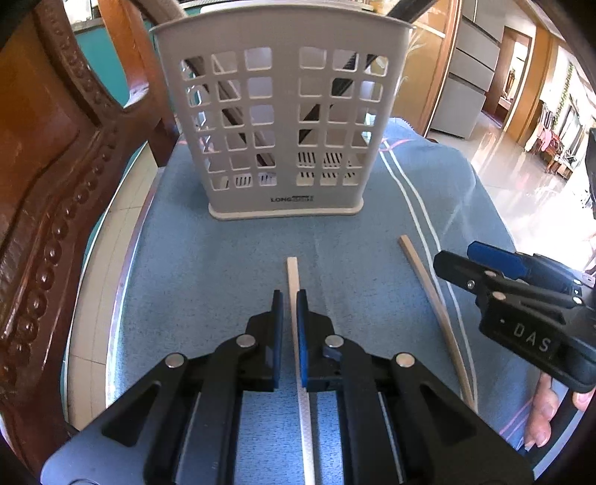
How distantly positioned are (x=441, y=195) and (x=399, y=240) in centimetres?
8.2

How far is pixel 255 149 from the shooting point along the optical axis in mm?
133

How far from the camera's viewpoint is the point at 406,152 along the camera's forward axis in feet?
0.727

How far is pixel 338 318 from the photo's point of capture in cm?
13.4

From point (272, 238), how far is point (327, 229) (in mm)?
43

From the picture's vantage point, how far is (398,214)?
184 millimetres

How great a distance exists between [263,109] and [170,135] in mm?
167

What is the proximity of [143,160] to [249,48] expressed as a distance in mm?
1186

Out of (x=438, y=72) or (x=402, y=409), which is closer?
(x=402, y=409)

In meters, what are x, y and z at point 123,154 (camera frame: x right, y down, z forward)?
(-0.122, -0.064, 0.130)

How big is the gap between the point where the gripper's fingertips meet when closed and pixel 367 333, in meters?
0.054

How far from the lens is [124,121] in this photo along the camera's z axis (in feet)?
0.419

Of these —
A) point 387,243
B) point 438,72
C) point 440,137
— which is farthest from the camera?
point 440,137

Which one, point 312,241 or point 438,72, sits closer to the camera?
point 312,241

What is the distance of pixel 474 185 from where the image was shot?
0.637 feet

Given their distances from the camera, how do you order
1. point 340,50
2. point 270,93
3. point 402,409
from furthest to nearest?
point 270,93 > point 340,50 > point 402,409

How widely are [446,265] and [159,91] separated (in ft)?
0.981

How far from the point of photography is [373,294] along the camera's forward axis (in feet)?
0.470

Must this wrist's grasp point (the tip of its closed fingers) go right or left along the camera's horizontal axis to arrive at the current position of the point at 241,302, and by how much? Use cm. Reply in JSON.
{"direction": "left", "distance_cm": 2.9}

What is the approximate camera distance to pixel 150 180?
0.870 metres

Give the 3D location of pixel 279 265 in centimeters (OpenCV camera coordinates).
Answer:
(-0.5, 1.7, 15.6)

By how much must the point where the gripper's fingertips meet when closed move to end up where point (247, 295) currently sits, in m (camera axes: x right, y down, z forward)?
(-0.026, 0.000, 0.012)

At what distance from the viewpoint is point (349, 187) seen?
164 mm

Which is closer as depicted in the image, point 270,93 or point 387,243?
point 270,93

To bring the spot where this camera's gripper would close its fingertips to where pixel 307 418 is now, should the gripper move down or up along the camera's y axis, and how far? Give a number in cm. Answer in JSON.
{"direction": "down", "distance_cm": 6.2}

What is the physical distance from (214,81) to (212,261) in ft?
0.384

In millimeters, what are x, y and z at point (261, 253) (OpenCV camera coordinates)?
(-19, 9, 162)
